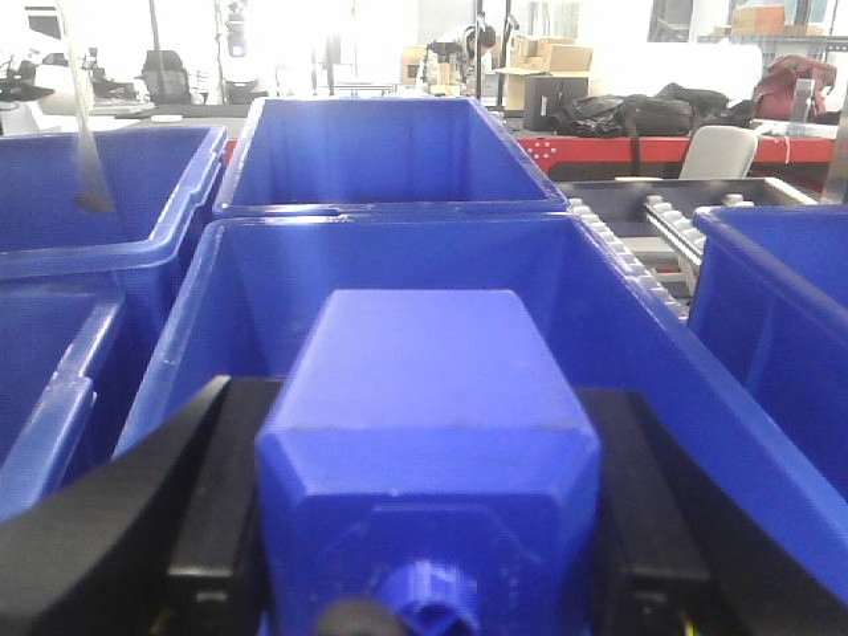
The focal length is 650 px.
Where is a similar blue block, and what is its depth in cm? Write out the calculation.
Pixel: (428, 447)
Endpoints: (259, 463), (598, 463)
Size in the image = 598 - 259 = 339 px
Real size ≈ 4.1 cm
Distance = focal length × real size / size in the image = 650 × 4.1 / 339 = 7.9 cm
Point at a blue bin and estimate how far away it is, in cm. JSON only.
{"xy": [390, 153], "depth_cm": 103.0}
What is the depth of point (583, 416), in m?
0.085
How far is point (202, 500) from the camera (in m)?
0.087
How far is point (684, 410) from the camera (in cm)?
42.4
